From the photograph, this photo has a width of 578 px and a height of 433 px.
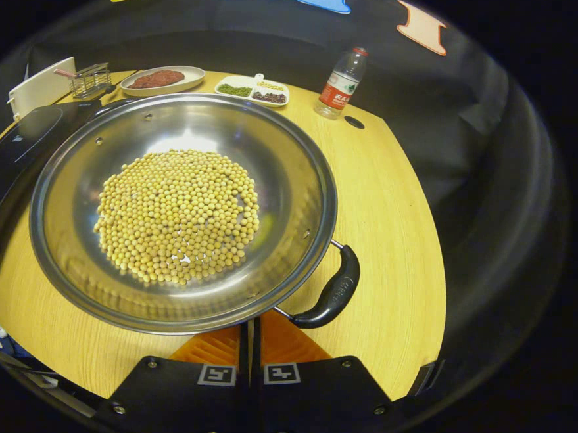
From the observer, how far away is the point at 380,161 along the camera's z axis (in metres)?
0.385

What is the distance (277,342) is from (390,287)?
0.188 m

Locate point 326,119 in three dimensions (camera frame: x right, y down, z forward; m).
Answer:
(0.093, -0.241, 0.424)

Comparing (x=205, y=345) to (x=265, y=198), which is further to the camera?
(x=265, y=198)

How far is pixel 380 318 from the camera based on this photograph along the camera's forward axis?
0.646ft

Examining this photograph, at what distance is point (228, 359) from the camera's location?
0.235 feet

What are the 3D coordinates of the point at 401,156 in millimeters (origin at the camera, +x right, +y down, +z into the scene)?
(279, -162, 444)

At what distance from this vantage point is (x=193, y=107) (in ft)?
0.621

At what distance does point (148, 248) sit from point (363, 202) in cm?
27.3

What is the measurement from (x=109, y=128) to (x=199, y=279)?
8.00 inches

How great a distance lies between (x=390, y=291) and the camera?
0.726ft

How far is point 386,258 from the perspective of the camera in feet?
0.812

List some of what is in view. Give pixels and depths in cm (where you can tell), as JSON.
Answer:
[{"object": "cooktop", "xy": [10, 169]}, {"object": "pot", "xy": [184, 209], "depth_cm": 17.3}]

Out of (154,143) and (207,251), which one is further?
(154,143)

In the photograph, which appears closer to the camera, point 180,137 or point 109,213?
point 109,213

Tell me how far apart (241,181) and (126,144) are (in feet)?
0.464

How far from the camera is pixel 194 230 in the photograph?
0.550ft

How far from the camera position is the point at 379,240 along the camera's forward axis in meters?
0.261
